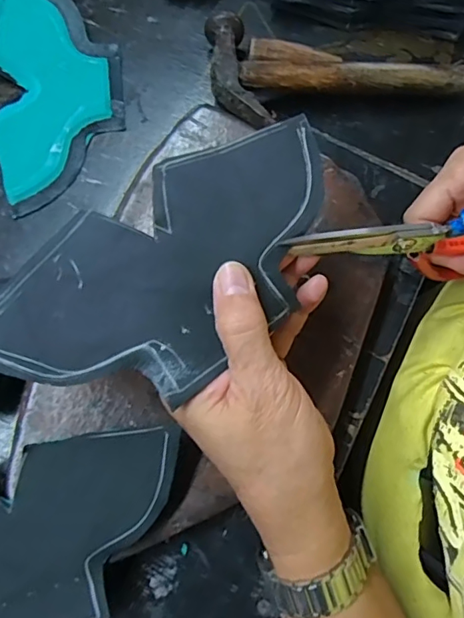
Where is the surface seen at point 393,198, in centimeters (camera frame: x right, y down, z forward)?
(11.4, -7.8, 33.9)

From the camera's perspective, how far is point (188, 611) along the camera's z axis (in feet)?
0.934

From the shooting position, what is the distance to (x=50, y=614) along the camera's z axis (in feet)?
0.870

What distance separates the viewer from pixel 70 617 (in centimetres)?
26.3

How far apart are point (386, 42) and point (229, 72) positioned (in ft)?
0.455

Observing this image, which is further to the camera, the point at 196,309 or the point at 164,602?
the point at 164,602

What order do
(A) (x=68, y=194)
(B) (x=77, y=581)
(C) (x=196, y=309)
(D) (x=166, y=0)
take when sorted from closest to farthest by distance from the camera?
(C) (x=196, y=309)
(B) (x=77, y=581)
(A) (x=68, y=194)
(D) (x=166, y=0)

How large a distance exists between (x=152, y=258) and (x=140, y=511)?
0.132 m

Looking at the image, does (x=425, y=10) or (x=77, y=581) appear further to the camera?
(x=425, y=10)

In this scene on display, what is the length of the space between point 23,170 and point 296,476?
0.272 m

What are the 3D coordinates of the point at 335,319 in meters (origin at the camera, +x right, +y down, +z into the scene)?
(0.063, 0.006, 0.300)

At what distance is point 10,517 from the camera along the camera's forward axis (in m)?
0.275

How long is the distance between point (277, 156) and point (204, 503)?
0.187m

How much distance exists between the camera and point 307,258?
24.2 cm

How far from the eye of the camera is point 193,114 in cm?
33.3

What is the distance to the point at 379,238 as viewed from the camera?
243 mm

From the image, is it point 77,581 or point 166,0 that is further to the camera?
point 166,0

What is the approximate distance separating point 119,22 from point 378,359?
0.319 m

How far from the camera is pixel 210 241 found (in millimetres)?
229

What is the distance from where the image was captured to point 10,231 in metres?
0.335

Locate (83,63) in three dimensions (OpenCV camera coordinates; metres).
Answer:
(-0.111, -0.183, 0.358)

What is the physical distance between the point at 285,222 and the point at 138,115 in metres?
0.185

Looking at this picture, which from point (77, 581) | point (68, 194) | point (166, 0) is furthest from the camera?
point (166, 0)
